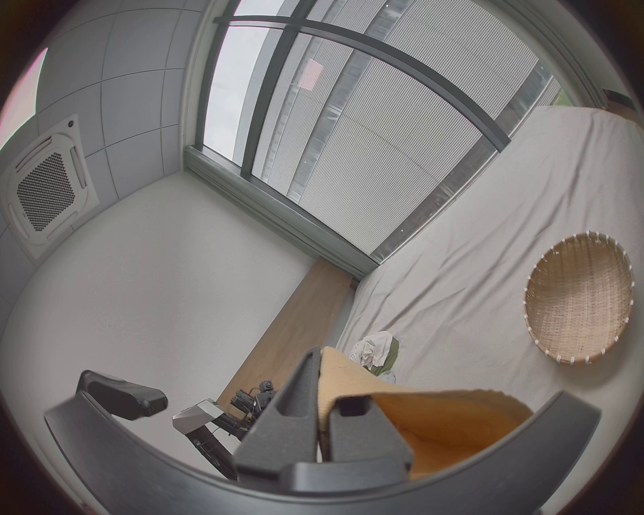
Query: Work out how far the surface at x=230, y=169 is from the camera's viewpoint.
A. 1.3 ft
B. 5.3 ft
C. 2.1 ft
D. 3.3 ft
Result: B
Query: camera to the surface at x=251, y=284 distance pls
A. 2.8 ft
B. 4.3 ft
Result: B
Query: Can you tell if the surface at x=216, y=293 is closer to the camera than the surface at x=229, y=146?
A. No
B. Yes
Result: B
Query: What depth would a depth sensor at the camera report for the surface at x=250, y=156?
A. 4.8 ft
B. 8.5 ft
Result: A
